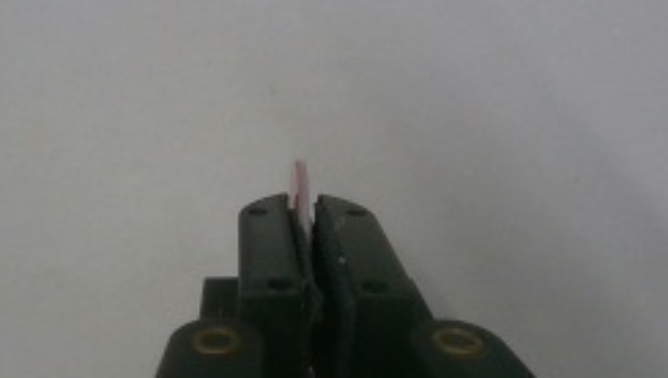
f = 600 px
* **the surface at (264, 335) range from camera:** 7.6 cm
* **distance from the surface at (113, 56) to the surface at (318, 302):** 13.1 cm
* **depth at the surface at (318, 302):** 8.5 cm
* **the surface at (589, 376) camera range:** 14.4 cm
